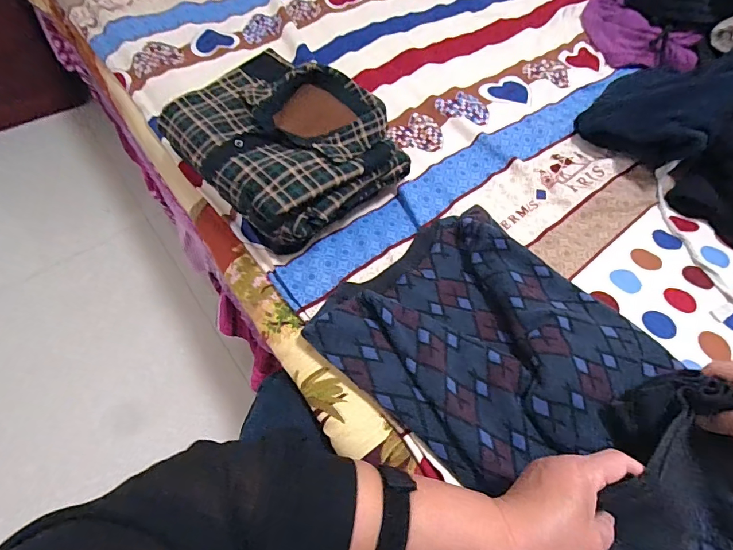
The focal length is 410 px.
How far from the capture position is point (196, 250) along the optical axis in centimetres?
88.8

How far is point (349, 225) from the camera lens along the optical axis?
598mm

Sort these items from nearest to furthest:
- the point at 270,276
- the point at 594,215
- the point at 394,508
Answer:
the point at 394,508 → the point at 270,276 → the point at 594,215

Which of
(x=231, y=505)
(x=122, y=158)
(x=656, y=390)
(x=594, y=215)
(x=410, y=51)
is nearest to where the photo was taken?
(x=231, y=505)

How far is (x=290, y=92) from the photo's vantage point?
0.610 metres

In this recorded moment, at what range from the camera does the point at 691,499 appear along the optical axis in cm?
34.1

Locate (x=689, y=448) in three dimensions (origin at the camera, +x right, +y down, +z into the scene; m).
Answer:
(0.281, 0.151, 0.358)

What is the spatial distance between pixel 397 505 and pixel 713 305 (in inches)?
20.87

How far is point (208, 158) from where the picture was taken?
0.551 meters

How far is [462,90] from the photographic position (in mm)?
772

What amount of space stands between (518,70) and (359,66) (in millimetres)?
320

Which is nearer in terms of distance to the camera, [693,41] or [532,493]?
[532,493]

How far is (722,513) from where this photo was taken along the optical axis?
13.77 inches

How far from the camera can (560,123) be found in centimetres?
74.2

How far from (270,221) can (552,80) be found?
653 millimetres

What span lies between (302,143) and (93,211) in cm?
104.2

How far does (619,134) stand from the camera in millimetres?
654

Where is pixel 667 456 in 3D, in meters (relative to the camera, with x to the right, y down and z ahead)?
(0.250, 0.150, 0.341)

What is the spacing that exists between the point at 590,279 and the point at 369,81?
20.48 inches

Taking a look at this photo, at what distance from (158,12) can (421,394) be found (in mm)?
952

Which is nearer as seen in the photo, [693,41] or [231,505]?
[231,505]

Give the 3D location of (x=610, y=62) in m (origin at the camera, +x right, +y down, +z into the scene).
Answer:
(0.525, -0.458, 0.884)

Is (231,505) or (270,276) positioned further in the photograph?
(270,276)
